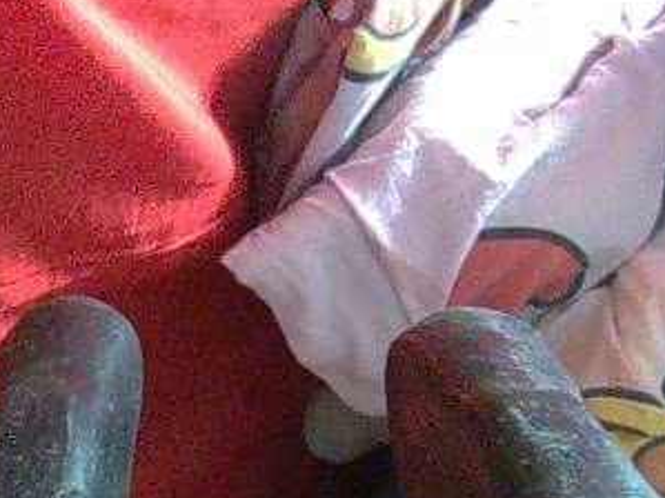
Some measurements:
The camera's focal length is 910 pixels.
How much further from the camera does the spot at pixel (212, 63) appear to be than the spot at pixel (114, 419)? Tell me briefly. My estimate is 200 mm.
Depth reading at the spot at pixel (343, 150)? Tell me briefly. About 329 mm from the camera.
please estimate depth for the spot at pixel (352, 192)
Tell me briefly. The spot at pixel (352, 192) sits about 321 mm away.
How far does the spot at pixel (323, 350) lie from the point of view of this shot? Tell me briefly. Depth: 350 mm.
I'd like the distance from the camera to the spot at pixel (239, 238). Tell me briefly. I'd estimate 348 mm.
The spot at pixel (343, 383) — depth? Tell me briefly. I'd say 372 mm.
